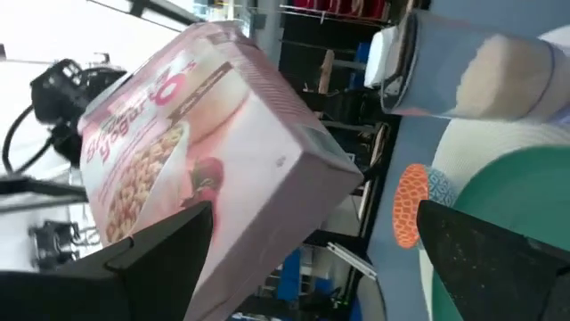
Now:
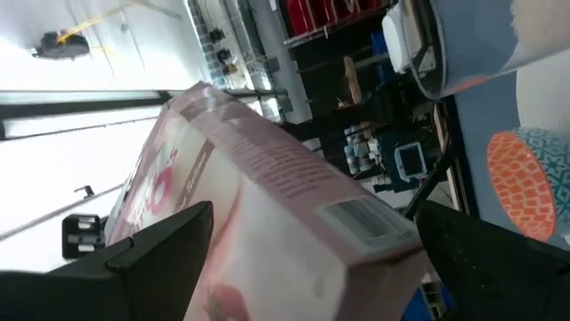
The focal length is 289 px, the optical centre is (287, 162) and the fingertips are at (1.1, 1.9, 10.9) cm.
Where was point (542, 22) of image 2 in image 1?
[474, 95]
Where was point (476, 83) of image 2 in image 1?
[420, 114]
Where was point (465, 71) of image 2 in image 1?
[415, 103]
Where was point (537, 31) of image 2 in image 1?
[467, 100]
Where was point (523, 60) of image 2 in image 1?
[455, 114]
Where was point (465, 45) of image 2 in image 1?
[422, 88]
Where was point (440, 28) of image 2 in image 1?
[412, 65]
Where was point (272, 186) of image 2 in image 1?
[271, 103]
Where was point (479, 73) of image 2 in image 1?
[424, 108]
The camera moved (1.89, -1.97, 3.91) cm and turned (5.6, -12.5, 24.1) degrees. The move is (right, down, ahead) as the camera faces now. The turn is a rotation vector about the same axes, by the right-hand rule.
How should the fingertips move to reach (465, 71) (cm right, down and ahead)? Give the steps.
Match in image 1: (415, 103)
Lens distortion: small
Without the rotation = (415, 103) rotated by (-5.6, 12.5, -24.1) degrees = (458, 61)
Disparity in y = 61 − 71 = -10 px
Pixels from centre = 61 − 162 = -101 px
Depth = (focal length × move down − pixels from centre × move ahead) / disparity = (289 × (-1.97) − (-101) × 3.91) / (-10) = (-569.33 − (-394.91)) / (-10) = -174.42 / (-10) = 17.4 cm
Right of the camera = (x − centre x) × depth / focal length = (465 − 287) × 17.4 / 289 = 10.7 cm
Down from the camera = (y − centre y) × depth / focal length = (71 − 162) × 17.4 / 289 = -5.5 cm
Offset = (right, down, depth) − fingertips = (10.7, -5.5, 17.4) − (1.1, 1.9, 10.9) = (9.6, -7.4, 6.5) cm
Between the fingers? no
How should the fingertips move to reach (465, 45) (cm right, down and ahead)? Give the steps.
Match in image 1: (422, 88)
Lens distortion: small
Without the rotation = (422, 88) rotated by (-5.6, 12.5, -24.1) degrees = (458, 43)
Disparity in x = 458 − 465 = -7 px, too small to triangulate
Depth ≈ 15.8 cm
Right of the camera ≈ 9.9 cm
Down from the camera ≈ -6.5 cm
Offset = (right, down, depth) − fingertips = (9.9, -6.5, 15.8) − (1.1, 1.9, 10.9) = (8.8, -8.4, 4.9) cm
Between the fingers? no
